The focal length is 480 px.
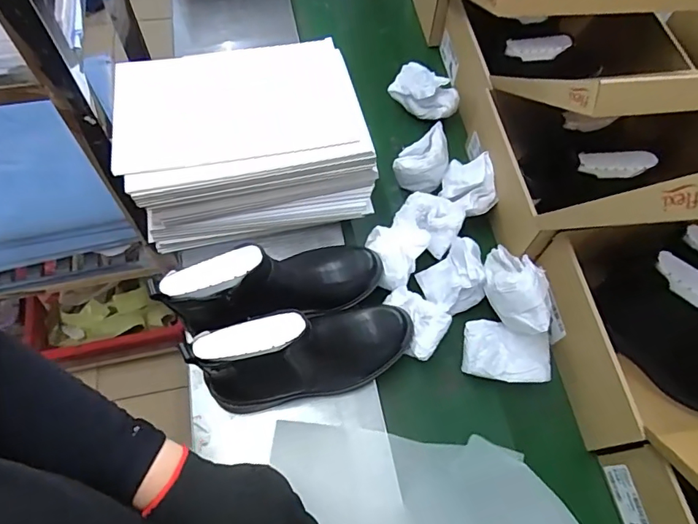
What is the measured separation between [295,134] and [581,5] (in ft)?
1.462

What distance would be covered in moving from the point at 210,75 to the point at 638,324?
687 millimetres

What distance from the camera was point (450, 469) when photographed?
56.4cm

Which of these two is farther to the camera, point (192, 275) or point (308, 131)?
point (308, 131)

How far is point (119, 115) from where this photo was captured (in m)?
0.675

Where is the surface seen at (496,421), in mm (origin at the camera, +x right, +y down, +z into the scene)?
(198, 214, 641)

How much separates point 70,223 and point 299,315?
55.3 centimetres

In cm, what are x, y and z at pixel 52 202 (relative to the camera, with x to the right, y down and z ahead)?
(-49.5, -9.9, 79.7)

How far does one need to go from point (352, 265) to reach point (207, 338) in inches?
9.05

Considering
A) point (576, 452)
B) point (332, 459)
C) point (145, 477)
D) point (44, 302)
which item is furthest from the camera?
point (44, 302)

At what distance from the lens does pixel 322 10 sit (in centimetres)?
101.5

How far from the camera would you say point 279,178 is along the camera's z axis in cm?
59.8

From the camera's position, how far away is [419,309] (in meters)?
0.629

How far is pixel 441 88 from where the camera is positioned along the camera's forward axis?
32.18 inches

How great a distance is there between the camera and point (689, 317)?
62.5 centimetres

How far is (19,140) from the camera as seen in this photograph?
778mm

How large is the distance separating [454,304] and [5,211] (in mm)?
730

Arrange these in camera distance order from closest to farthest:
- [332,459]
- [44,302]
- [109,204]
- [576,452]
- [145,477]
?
1. [145,477]
2. [332,459]
3. [576,452]
4. [109,204]
5. [44,302]

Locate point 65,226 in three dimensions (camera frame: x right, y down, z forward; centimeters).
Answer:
(-48.1, -6.1, 81.1)

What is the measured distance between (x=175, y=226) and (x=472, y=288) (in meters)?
0.407

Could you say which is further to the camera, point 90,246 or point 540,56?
point 90,246

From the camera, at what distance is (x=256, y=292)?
0.536m

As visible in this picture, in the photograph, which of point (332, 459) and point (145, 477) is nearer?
point (145, 477)
